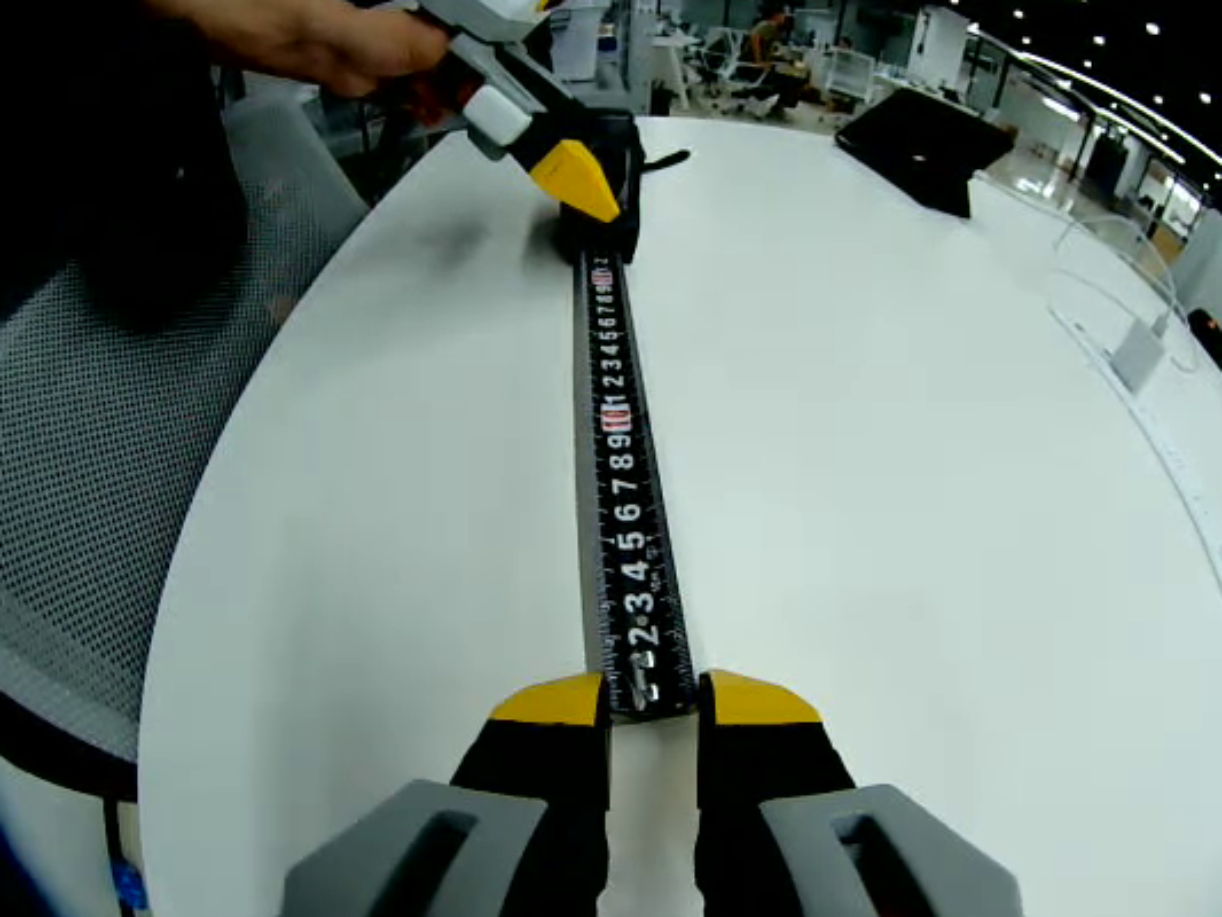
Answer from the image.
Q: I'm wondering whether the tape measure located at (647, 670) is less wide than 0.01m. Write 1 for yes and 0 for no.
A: 0
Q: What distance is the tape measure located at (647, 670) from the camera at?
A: 11.3cm
